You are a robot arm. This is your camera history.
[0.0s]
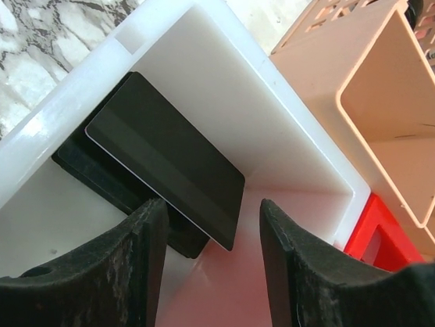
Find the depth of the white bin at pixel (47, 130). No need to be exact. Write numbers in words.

Eight centimetres.

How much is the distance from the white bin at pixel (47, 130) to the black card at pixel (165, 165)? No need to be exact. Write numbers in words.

Seven centimetres.

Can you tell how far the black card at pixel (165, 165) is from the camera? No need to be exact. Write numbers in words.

Sixteen centimetres.

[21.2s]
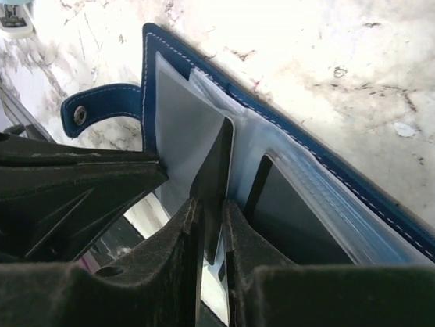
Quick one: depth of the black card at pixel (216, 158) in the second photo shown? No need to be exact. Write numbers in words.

Fourteen centimetres.

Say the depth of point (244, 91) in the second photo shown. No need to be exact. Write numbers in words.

Thirteen centimetres.

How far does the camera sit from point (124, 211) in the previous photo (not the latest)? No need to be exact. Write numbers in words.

Seventeen centimetres.

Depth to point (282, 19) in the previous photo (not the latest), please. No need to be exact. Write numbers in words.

Twenty-three centimetres.

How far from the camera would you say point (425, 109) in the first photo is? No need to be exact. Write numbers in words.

Eighteen centimetres.

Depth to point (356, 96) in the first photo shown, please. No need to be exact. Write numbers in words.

Twenty centimetres.

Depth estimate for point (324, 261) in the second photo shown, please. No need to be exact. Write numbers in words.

Eleven centimetres.

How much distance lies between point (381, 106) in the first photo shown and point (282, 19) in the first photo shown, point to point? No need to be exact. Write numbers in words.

Nine centimetres.

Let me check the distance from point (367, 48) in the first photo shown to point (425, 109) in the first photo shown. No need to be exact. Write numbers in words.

Seven centimetres.

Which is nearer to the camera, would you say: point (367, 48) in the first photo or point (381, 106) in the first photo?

Point (367, 48) in the first photo.

